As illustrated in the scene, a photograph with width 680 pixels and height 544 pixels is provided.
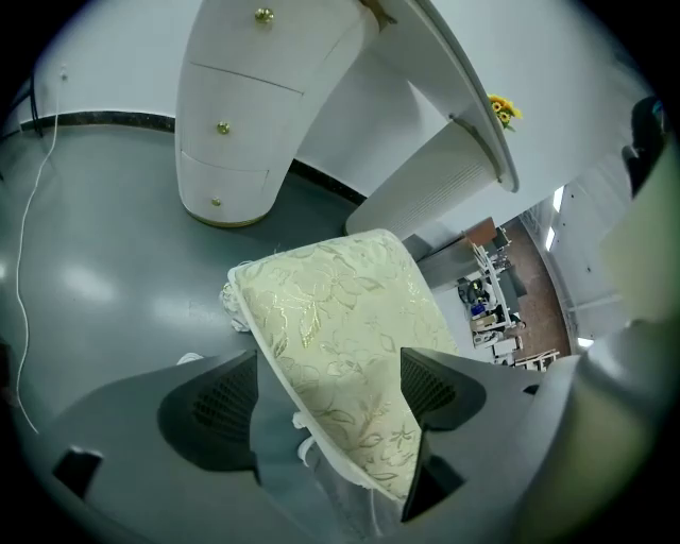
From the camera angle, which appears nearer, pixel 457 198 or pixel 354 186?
pixel 457 198

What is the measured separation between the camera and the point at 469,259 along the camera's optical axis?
3.849 feet

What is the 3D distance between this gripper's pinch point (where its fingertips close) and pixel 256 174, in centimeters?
46.1

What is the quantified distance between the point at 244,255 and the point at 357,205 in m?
0.819

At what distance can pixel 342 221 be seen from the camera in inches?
34.62

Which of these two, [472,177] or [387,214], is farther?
[387,214]

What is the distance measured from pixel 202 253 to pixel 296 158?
683mm

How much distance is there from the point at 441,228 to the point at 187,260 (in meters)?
1.738

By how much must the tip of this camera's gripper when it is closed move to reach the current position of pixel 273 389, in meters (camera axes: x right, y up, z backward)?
(-0.182, -0.277, -0.264)

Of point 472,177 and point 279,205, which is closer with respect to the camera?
point 472,177

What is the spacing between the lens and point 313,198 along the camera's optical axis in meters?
0.828

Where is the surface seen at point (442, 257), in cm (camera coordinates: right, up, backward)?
(107.0, 14.4, -142.4)

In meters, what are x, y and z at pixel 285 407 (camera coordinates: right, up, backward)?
(-0.144, -0.389, -0.366)

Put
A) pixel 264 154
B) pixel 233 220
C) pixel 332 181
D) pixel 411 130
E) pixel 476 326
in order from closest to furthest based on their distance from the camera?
pixel 264 154, pixel 233 220, pixel 411 130, pixel 332 181, pixel 476 326

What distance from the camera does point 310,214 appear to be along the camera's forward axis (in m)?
0.764

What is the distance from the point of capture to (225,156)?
0.271 meters

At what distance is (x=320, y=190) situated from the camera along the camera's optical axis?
2.919ft

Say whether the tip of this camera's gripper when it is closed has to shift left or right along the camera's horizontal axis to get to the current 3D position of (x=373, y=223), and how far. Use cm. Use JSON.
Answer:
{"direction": "right", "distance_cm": 16.7}

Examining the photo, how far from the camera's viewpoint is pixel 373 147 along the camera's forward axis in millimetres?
700

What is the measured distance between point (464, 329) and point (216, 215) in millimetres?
3332

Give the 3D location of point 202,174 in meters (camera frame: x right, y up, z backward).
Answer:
(-0.333, 0.244, -0.294)

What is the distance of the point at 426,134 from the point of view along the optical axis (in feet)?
1.970

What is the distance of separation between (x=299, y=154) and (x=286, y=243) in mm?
529

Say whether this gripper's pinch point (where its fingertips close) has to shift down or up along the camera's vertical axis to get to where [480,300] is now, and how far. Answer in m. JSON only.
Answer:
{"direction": "down", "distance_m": 0.520}

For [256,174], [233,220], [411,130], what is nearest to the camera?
[256,174]

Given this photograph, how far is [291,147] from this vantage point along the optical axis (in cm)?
36.8

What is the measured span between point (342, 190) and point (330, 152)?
26.1 centimetres
